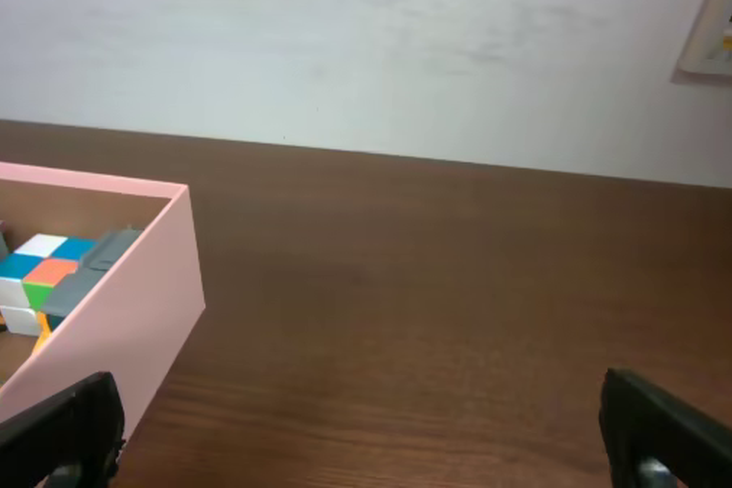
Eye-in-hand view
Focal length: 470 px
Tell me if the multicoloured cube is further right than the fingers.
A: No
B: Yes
A
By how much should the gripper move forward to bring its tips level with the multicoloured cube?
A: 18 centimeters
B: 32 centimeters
A
